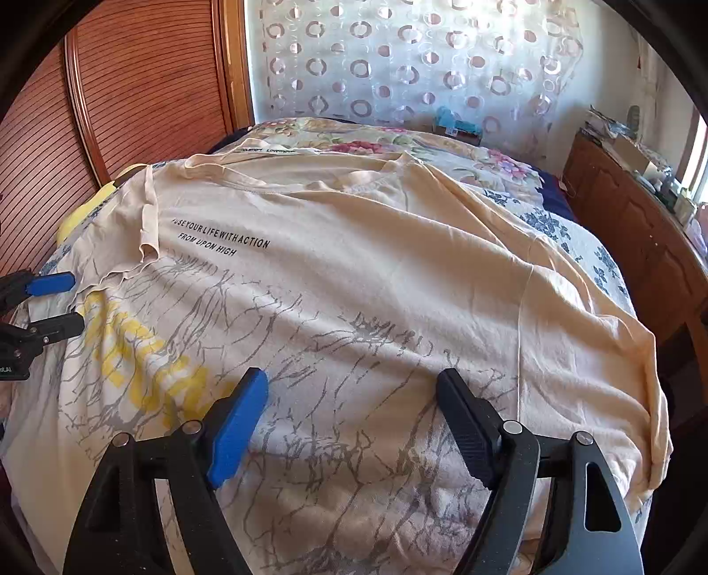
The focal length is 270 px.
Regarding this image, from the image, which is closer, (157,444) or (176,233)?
(157,444)

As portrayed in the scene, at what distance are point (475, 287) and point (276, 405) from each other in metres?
0.131

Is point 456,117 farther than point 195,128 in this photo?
Yes

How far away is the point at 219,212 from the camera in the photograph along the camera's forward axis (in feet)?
0.708

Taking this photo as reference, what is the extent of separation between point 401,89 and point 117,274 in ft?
6.334

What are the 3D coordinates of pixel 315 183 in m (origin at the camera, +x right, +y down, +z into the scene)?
(-0.034, -0.111, 0.239)

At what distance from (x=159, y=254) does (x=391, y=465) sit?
0.218m

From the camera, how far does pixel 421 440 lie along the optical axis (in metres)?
0.103

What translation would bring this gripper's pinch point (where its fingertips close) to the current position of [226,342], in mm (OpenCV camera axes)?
(-69, -15, 9)

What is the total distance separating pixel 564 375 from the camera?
118 mm

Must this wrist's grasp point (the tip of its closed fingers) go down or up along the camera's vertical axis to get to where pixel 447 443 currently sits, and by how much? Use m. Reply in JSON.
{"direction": "down", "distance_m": 0.024}

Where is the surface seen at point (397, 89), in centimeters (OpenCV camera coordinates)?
(30.5, -141.5, 140.8)

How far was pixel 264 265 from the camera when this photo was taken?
0.574 feet

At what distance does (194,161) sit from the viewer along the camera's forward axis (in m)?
0.264

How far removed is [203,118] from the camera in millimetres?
830

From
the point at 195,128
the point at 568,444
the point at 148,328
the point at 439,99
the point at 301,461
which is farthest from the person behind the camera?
the point at 439,99

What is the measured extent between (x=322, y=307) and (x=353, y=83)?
197.8cm

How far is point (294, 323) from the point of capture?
14.7 cm

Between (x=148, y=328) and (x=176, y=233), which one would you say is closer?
(x=148, y=328)

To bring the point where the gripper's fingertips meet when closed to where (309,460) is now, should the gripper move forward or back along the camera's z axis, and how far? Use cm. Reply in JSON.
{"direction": "back", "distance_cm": 2.9}

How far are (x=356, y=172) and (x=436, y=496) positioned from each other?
261mm

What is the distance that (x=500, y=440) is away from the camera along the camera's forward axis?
2.67 inches

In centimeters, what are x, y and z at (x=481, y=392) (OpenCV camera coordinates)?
(6.2, 4.3, 11.6)

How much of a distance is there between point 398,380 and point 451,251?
96 millimetres

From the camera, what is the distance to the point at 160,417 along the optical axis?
10.4cm

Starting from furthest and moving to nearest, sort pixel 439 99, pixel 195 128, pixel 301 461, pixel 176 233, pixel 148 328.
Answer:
pixel 439 99 → pixel 195 128 → pixel 176 233 → pixel 148 328 → pixel 301 461

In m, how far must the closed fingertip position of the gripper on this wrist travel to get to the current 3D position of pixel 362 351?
0.014
